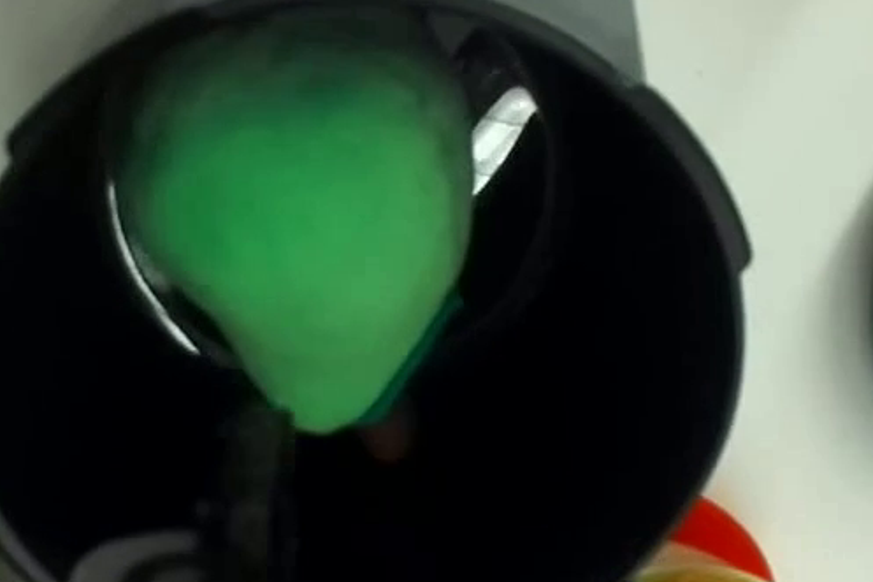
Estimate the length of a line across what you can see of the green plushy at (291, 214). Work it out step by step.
Real size ≈ 5.3 cm
Edges: (192, 301), (452, 75)
Size in pixels = √((452 - 192)² + (301 - 75)²) = 344 px
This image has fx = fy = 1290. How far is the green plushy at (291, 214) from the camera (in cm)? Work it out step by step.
Distance from the camera = focal length × real size / size in pixels = 1290 × 5.3 / 344 = 19.9 cm
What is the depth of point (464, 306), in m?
0.263
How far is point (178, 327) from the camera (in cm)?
25.8
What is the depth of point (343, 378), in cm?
21.6
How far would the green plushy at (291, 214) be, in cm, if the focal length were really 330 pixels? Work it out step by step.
Distance from the camera = focal length × real size / size in pixels = 330 × 5.3 / 344 = 5.1 cm
